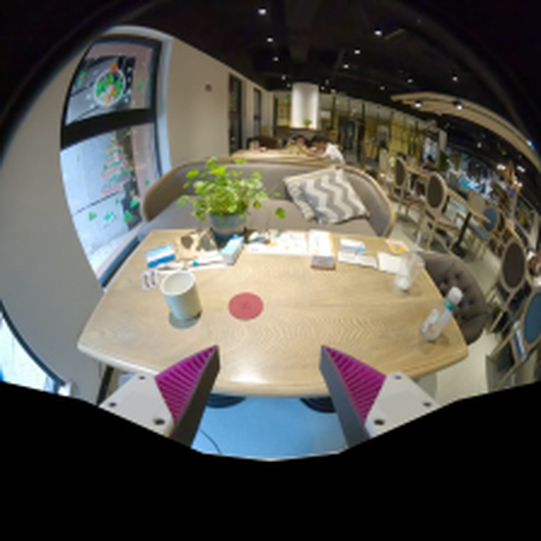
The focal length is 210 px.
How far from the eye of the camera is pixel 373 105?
410.5 cm

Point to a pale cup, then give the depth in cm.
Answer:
[182,298], 43.7 cm

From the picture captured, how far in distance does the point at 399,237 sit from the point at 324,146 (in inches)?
63.29

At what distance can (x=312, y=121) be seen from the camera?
13.519 ft

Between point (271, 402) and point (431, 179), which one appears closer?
point (271, 402)

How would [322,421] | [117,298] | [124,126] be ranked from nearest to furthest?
[117,298]
[322,421]
[124,126]

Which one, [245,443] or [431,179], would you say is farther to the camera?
[431,179]

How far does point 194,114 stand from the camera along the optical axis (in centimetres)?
182.1

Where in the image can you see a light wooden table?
[303,334]

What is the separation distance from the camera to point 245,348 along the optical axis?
1.440 ft

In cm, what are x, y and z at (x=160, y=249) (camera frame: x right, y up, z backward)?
(-39.1, 7.0, -67.5)

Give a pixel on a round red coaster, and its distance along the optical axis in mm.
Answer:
[245,307], 531 mm

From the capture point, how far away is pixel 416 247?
7.299 feet

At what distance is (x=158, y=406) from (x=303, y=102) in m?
5.61

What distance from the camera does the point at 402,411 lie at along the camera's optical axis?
0.205 feet

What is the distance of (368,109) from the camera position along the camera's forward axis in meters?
4.26

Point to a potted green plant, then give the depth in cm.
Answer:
[225,194], 65.6 cm

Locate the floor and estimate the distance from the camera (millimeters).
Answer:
[266, 426], 816 millimeters

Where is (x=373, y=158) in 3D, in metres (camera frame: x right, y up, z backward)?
(3.077, 3.360, -5.159)

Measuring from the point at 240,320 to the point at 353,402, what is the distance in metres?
0.44

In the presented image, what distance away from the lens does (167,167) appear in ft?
5.54

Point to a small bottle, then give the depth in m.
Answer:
(438, 315), 0.398 m

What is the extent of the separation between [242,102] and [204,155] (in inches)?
94.77
